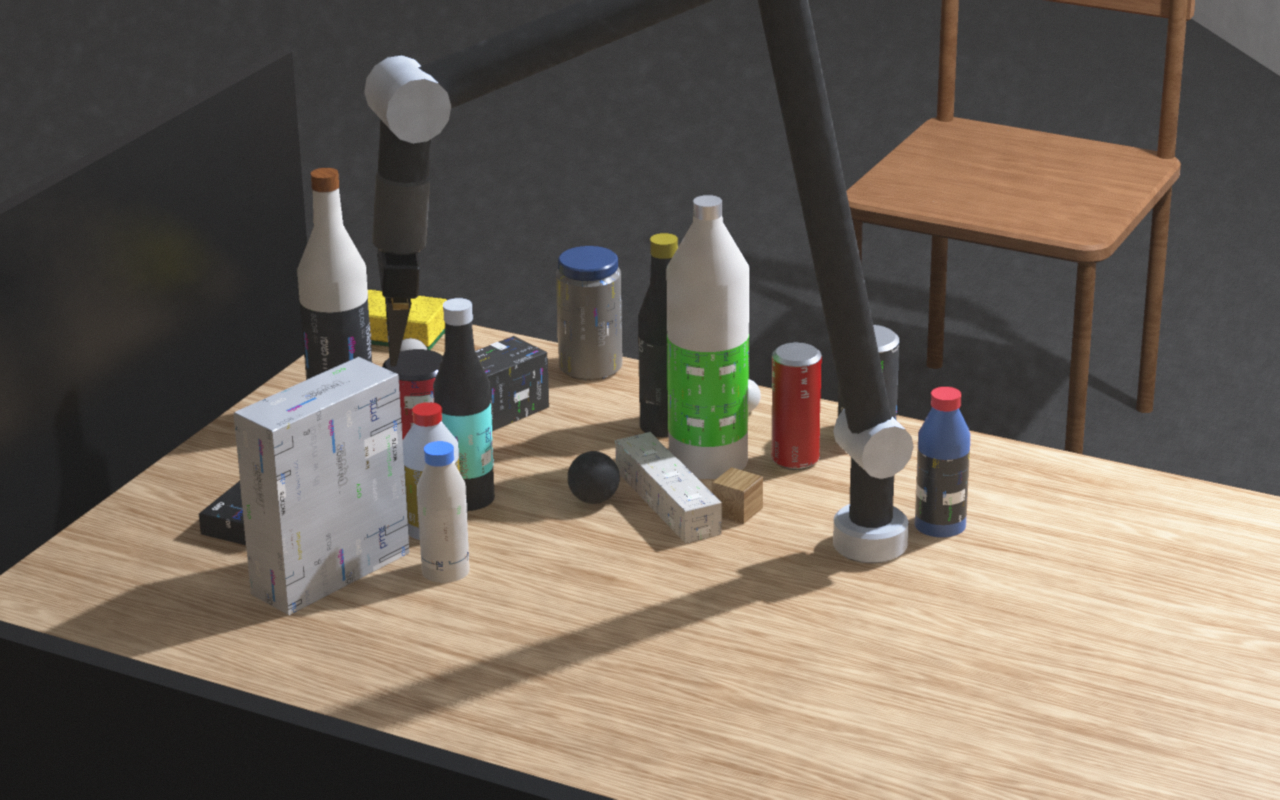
(1) Can the hand, opened 0.11 metres, get around the ball seen at (x=593, y=477)?
Solution: yes
